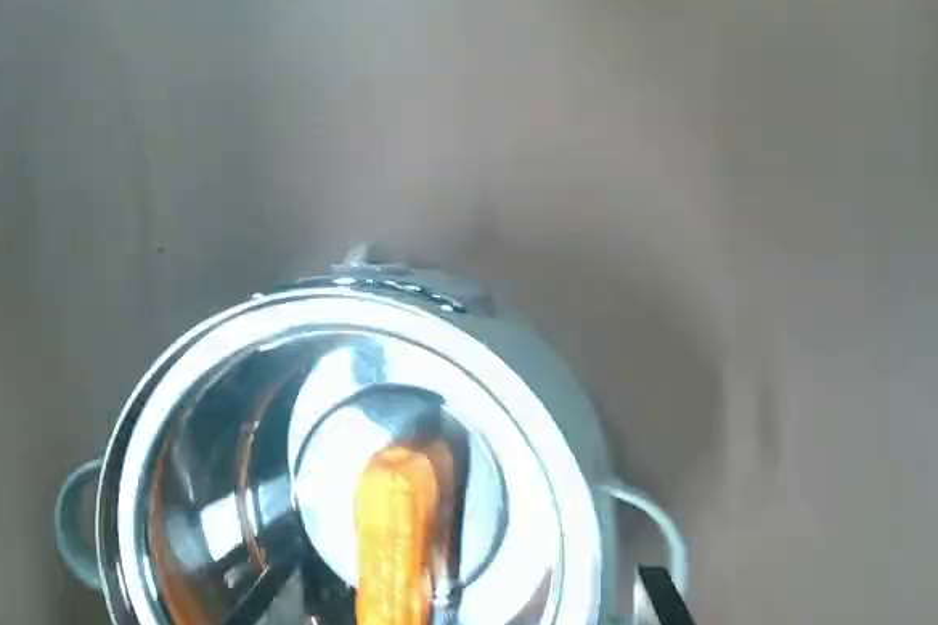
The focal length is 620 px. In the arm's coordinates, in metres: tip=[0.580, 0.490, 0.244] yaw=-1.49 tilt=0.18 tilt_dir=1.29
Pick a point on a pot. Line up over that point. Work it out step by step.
Pot: at (583, 503)
Where the gripper would land: (558, 426)
Error right in the picture ≈ 0.022 m
Error up in the picture ≈ -0.009 m
Picture right, in the arm's axes = (cos(yaw), sin(yaw)) = (cos(-1.49), sin(-1.49)) = (0.081, -0.997)
Picture up, in the arm's axes = (-sin(yaw), cos(yaw)) = (0.997, 0.081)
Move = error right × picture right + error up × picture up = 0.022 × (0.081, -0.997) + (-0.009) × (0.997, 0.081) = (-0.007, -0.023) m
Target = tip + move = (0.580, 0.490) + (-0.007, -0.023) = (0.573, 0.467) m
Distance to move = √((-0.007)² + (-0.023)²) = 0.024 m
Already lined up (within 0.02 m)? 0.024 ≥ 0.02, so no
